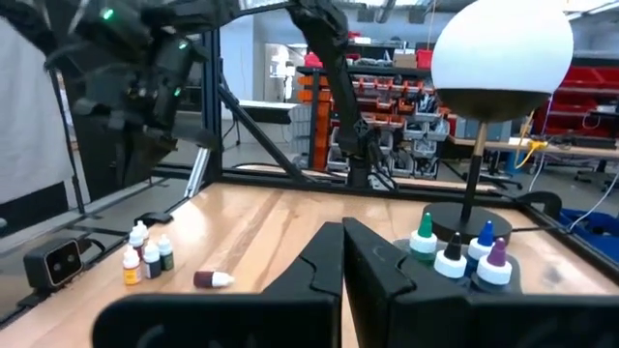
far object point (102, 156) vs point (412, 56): Point (102, 156)
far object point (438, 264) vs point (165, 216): Point (165, 216)
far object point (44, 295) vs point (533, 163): Point (533, 163)
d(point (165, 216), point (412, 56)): 2.03 metres
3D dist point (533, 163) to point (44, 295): 4.18 metres
